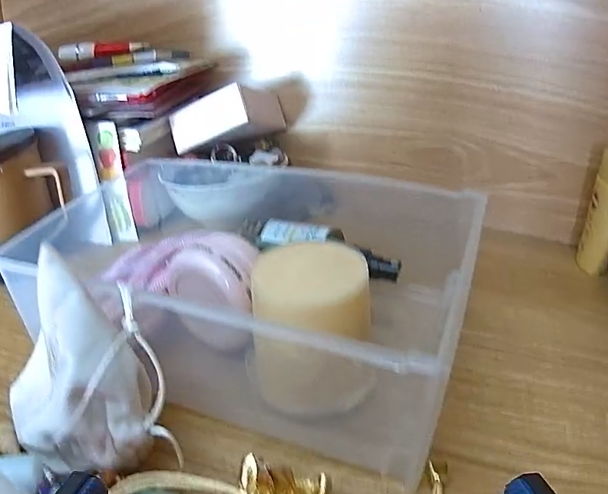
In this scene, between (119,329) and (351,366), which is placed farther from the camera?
(119,329)

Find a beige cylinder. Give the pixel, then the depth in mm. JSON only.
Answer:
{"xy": [311, 290], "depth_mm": 200}

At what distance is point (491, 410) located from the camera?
0.732 ft

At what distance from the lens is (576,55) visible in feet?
1.021

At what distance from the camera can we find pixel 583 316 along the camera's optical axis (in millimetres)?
293

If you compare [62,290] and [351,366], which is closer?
[351,366]

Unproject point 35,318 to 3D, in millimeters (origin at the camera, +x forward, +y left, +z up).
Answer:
(248, 159, -36)

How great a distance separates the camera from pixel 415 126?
388 mm

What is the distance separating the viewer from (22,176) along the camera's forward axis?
33.0cm

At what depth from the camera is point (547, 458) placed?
0.632 feet

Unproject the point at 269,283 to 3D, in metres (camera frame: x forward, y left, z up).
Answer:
(0.207, 0.015, -0.016)

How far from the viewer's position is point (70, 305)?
0.183m

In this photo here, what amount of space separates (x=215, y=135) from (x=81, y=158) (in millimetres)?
114

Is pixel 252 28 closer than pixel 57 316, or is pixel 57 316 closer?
pixel 57 316

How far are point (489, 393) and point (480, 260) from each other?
14.8cm

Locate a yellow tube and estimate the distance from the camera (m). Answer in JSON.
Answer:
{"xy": [603, 210], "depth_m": 0.311}

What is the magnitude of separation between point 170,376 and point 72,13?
17.04 inches

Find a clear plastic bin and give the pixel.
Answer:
(433, 328)

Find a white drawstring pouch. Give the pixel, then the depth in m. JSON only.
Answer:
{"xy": [74, 366], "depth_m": 0.167}

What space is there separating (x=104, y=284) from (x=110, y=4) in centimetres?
36.8

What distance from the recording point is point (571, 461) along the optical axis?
190 mm
